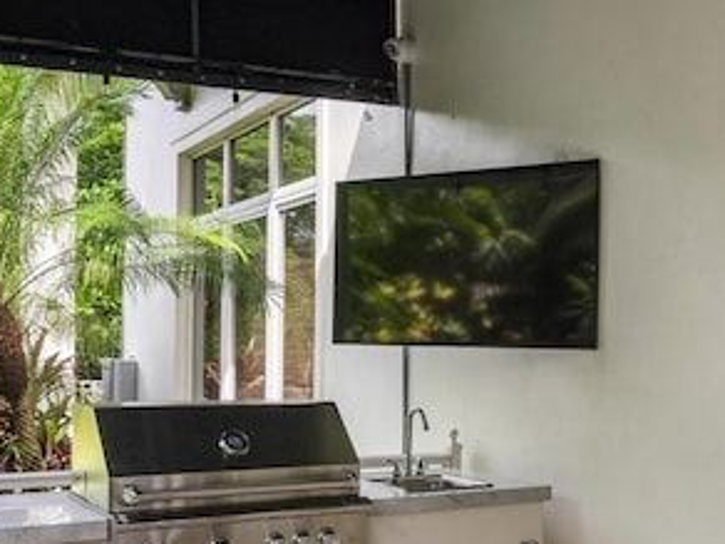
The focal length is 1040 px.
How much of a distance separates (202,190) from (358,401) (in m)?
3.45

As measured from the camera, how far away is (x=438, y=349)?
4.22 meters

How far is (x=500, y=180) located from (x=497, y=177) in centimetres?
1

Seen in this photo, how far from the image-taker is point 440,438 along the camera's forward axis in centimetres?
421

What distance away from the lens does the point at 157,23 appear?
14.2ft

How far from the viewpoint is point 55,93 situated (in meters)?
6.47

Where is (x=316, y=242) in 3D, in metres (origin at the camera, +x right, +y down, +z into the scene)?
(-0.24, -0.16, 5.74)

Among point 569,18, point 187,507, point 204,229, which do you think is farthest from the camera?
point 204,229

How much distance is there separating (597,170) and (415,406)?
4.92 feet

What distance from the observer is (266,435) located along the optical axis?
304 cm

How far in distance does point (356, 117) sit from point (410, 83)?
558 mm

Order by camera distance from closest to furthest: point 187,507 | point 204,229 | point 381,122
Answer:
point 187,507 → point 381,122 → point 204,229

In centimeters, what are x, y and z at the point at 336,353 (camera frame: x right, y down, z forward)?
(-13, 42, 526)

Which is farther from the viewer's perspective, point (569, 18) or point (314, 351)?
point (314, 351)

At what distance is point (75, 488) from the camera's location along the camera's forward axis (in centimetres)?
313

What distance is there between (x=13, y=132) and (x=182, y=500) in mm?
4016

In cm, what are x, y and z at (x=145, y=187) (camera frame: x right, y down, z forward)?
(-175, -67, 875)

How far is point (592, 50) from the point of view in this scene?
11.2 ft

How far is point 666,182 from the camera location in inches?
118

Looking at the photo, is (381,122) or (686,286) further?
(381,122)

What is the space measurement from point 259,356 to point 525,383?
10.6 ft

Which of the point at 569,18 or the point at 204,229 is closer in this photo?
the point at 569,18

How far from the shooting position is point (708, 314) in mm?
2831
